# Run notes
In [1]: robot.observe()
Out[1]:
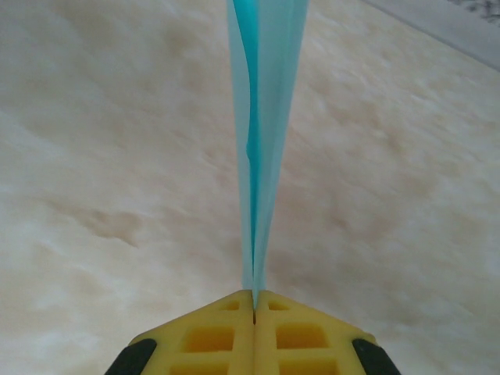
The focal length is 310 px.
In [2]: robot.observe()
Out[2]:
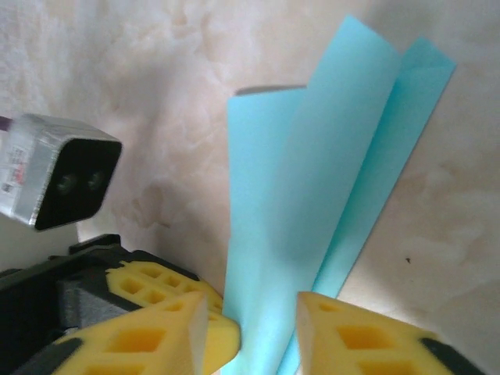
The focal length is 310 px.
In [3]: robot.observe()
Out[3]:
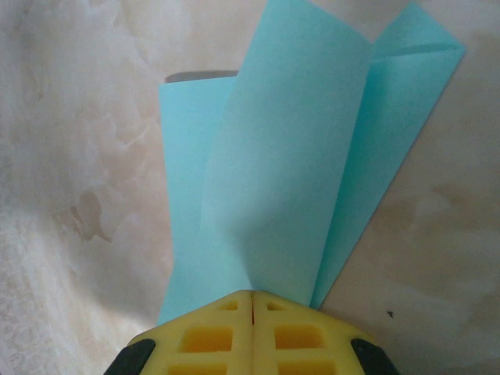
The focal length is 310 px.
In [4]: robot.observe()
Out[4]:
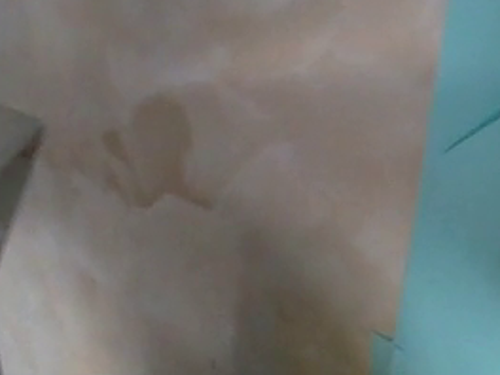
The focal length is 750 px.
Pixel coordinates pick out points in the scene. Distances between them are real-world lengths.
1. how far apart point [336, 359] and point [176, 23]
8.0cm
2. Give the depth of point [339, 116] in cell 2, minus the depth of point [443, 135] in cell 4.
-2.3cm
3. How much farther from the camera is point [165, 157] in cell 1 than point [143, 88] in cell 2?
10.8cm
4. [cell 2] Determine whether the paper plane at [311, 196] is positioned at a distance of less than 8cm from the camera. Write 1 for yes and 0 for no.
0
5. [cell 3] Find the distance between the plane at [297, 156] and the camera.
7.5cm
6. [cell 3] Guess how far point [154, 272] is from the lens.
13.0cm
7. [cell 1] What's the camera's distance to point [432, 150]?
39.0cm
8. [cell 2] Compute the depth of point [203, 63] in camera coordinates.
14.7cm
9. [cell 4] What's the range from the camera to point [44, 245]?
24.3cm
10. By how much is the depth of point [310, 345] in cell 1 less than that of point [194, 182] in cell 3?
2.9cm
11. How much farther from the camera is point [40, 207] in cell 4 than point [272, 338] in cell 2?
11.7cm
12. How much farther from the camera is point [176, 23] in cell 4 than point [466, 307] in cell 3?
11.0cm
